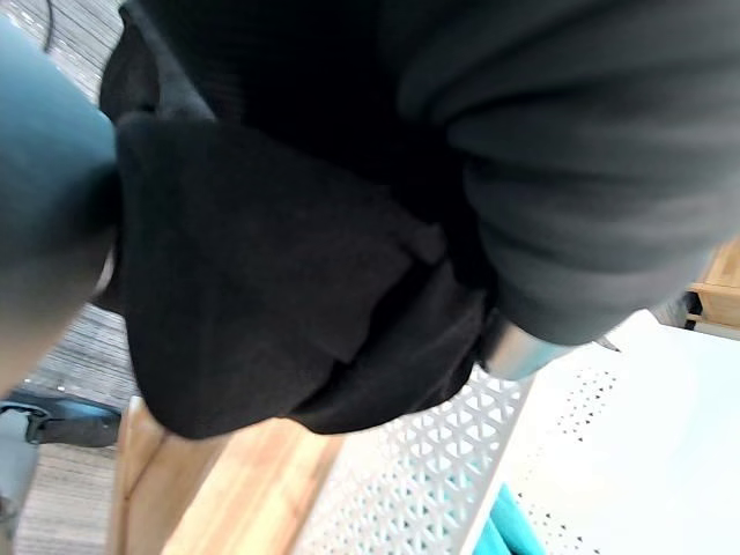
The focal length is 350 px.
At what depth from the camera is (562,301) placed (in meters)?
0.072

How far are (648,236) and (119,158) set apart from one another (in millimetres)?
102

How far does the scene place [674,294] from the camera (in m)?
0.074

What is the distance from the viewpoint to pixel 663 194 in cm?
5.3

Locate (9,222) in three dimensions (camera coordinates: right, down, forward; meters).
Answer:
(-0.069, -0.012, 0.065)

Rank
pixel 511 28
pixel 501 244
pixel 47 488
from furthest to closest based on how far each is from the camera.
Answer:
pixel 47 488 → pixel 501 244 → pixel 511 28

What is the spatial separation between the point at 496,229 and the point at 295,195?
1.55 inches

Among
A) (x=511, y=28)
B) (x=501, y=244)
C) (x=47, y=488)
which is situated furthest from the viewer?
(x=47, y=488)

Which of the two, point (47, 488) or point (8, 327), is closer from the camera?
point (8, 327)

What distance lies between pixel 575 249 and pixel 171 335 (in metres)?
0.080

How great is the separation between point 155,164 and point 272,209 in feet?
0.087

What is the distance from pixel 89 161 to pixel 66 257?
0.022m

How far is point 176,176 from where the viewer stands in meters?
0.068

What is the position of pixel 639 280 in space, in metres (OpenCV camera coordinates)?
(0.050, -0.002, 0.067)

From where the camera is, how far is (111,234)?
85 millimetres

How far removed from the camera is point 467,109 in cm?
6.0

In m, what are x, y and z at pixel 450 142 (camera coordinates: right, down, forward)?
(0.013, -0.027, 0.064)

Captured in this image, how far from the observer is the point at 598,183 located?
0.177 ft

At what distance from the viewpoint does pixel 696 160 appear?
0.159 ft

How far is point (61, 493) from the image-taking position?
56.4 centimetres

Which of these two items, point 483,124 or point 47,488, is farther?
point 47,488

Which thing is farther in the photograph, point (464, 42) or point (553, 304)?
point (553, 304)

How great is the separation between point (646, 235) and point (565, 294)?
0.059 ft
